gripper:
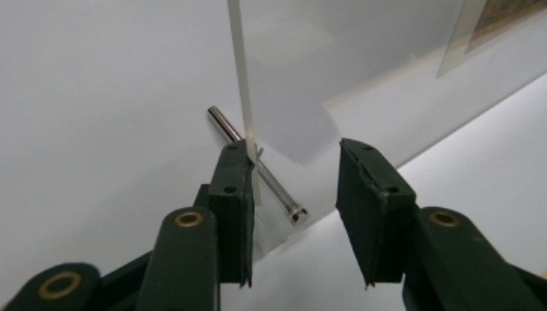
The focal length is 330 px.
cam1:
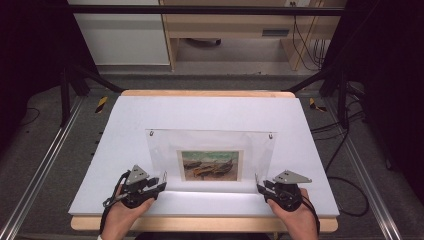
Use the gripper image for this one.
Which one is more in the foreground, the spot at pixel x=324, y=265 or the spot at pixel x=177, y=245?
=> the spot at pixel x=177, y=245
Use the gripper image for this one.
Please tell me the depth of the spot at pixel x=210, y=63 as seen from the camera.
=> 185 mm
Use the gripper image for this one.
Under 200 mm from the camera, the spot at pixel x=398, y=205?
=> yes
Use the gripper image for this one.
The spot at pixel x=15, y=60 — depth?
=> 166 mm
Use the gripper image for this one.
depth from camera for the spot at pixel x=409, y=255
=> 75 mm
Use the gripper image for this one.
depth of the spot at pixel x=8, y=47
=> 170 mm
